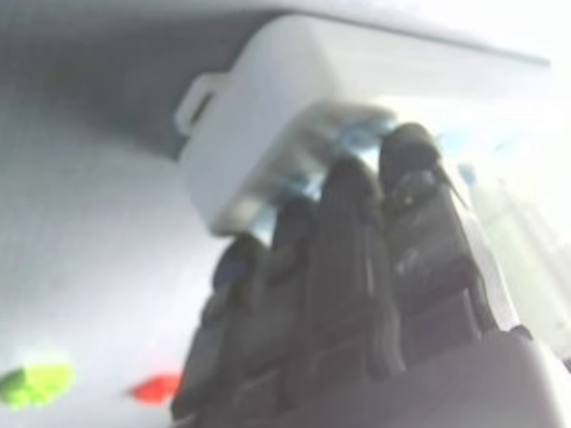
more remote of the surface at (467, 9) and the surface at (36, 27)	the surface at (467, 9)
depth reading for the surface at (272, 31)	23.3 centimetres
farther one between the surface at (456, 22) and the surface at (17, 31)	the surface at (456, 22)
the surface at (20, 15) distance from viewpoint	17.7 centimetres
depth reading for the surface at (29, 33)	18.3 centimetres
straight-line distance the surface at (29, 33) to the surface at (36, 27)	0.3 centimetres
